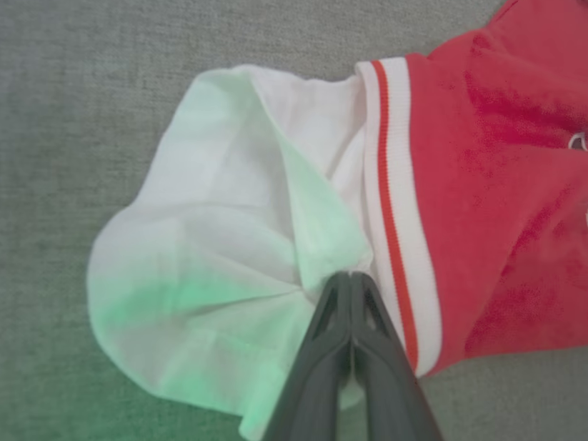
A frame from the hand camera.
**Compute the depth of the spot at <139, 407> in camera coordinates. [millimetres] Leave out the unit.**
106

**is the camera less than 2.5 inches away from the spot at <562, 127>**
no

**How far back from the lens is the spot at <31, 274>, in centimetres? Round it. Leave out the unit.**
11

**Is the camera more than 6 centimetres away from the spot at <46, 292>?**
yes

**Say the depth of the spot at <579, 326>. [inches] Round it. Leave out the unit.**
5

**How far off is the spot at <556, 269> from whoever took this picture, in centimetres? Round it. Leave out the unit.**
13

